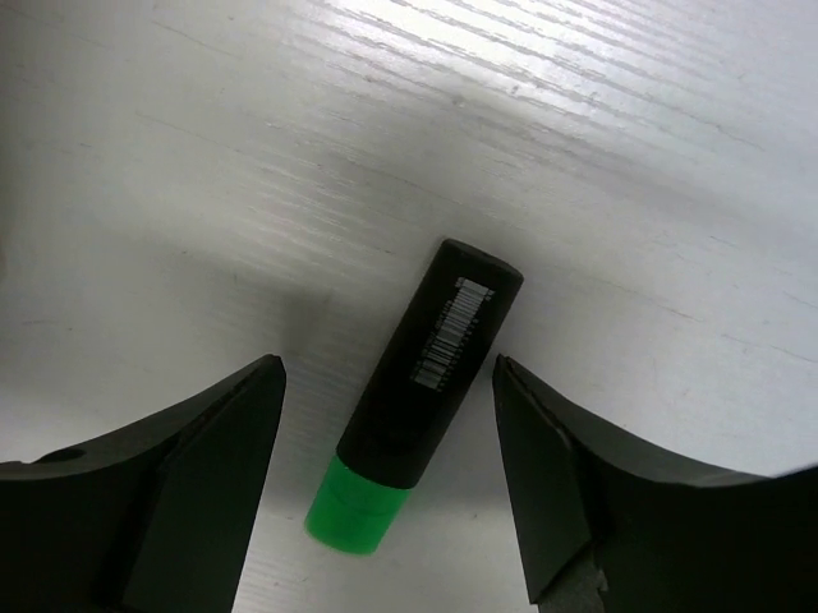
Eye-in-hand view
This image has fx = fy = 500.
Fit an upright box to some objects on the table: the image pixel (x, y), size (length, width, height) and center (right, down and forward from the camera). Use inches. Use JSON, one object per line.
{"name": "black and green marker", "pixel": [449, 327], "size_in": [4.1, 1.0, 0.6], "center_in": [-0.1, 1.2, 5.8]}

